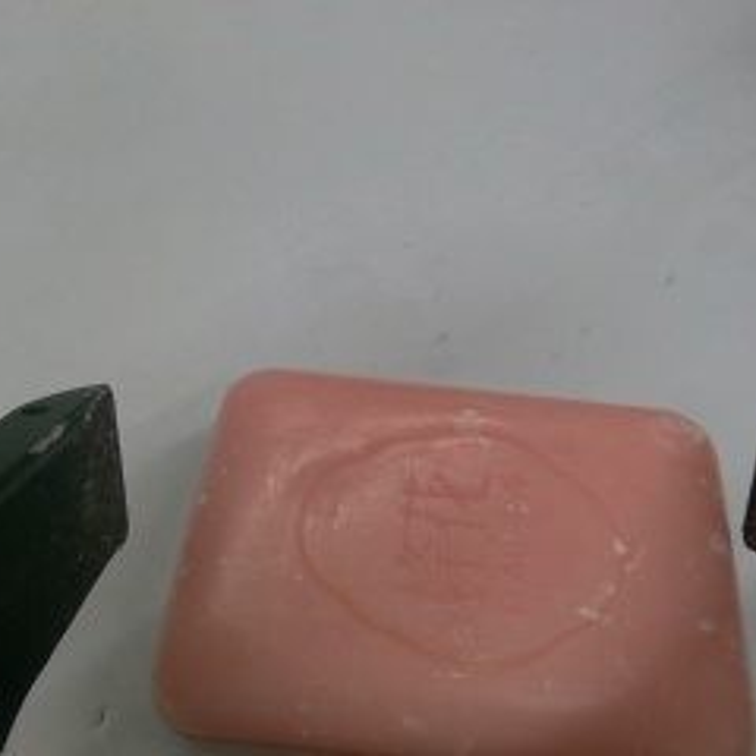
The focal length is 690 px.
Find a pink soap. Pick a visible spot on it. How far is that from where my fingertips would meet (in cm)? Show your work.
Where the fingertips would meet: at (424, 423), depth ≈ 11.4 cm
Pink soap: at (455, 587), depth ≈ 8.8 cm
Forward = object depth − fingertip depth = 8.8 − 11.4 = -2.6 cm
Right of the fingertips ≈ 0.2 cm
Down from the fingertips ≈ 1.9 cm
Straight-line distance = √(forward² + right² + down²) = √((-2.6)² + 0.2² + 1.9²) = 3.2 cm
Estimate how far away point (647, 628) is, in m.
0.086
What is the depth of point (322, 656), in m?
0.084
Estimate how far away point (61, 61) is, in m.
0.183
